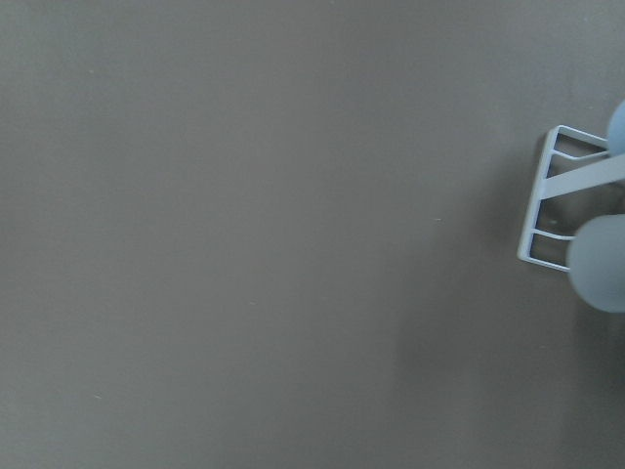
Operator: which is nearer, the spot at pixel (570, 185) or the spot at pixel (506, 34)
Tell me briefly.
Robot: Should be the spot at pixel (570, 185).
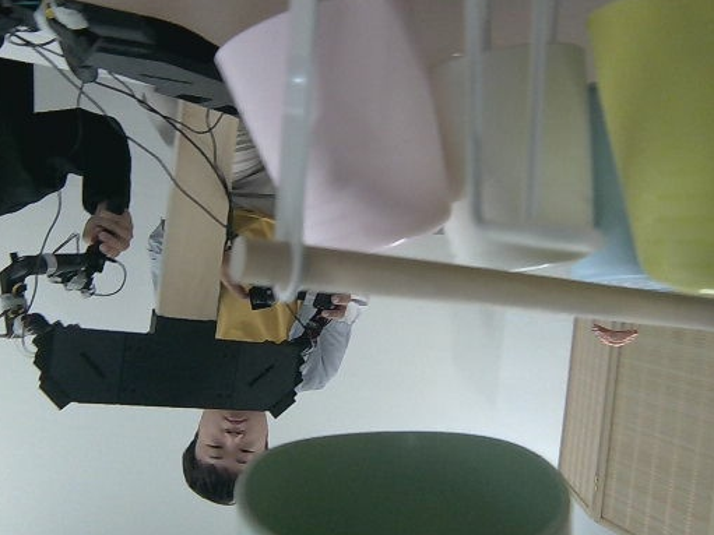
Operator: which is nearer, the spot at pixel (21, 457) or the spot at pixel (671, 130)
Tell me briefly.
Robot: Should be the spot at pixel (671, 130).
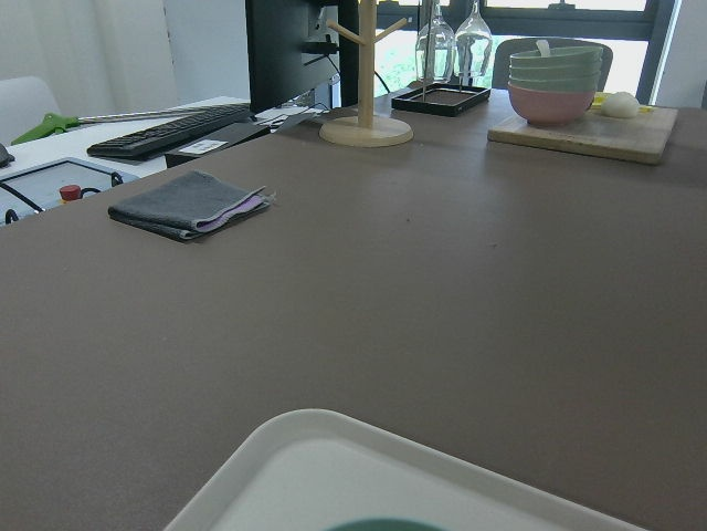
Operator: which is nearer, the spot at pixel (671, 412) or the spot at pixel (334, 47)
Tell me briefly.
Robot: Should be the spot at pixel (671, 412).
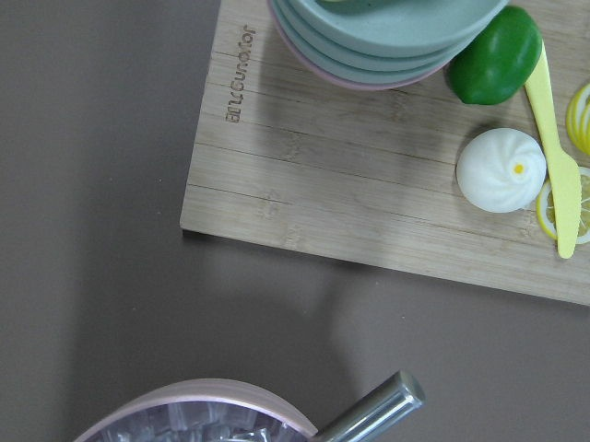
Operator: which is nearer, the spot at pixel (410, 280) or the spot at pixel (354, 87)
Tell me briefly.
Robot: Should be the spot at pixel (354, 87).
